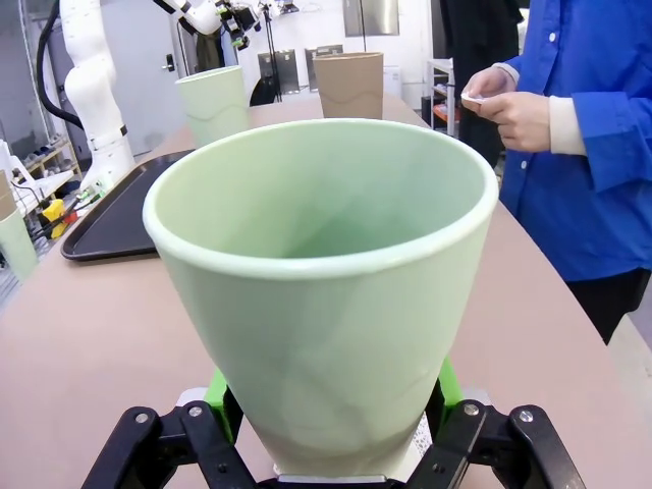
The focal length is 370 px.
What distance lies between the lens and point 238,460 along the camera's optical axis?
0.257 ft

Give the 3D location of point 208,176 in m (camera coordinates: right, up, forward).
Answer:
(-0.034, 0.022, 0.101)

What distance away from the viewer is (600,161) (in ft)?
1.097

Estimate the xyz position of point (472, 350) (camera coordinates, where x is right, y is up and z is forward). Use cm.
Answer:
(9.7, -6.4, 23.0)

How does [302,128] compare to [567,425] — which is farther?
[567,425]

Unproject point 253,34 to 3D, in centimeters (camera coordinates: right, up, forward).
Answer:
(-80.6, 239.5, 347.5)

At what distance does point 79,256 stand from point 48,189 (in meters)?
0.892

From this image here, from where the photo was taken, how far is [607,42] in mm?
303

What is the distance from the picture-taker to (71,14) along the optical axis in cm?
59.4

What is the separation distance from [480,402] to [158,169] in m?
0.651

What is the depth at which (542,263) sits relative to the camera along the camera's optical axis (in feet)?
0.964

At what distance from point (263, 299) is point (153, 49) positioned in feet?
14.820

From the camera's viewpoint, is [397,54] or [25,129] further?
[397,54]

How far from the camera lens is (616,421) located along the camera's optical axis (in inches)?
6.32

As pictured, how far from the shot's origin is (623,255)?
0.388m

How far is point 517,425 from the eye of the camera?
0.084 metres

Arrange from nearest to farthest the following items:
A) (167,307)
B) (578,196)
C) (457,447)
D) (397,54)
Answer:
(457,447) < (167,307) < (578,196) < (397,54)

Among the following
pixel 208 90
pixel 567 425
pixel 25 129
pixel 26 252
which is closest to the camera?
pixel 567 425

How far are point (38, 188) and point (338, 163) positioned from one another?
132.7 cm

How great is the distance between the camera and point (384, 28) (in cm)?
352.9

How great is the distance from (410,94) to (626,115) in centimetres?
412.0

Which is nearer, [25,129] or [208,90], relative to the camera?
[208,90]

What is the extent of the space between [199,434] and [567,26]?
1.910 ft
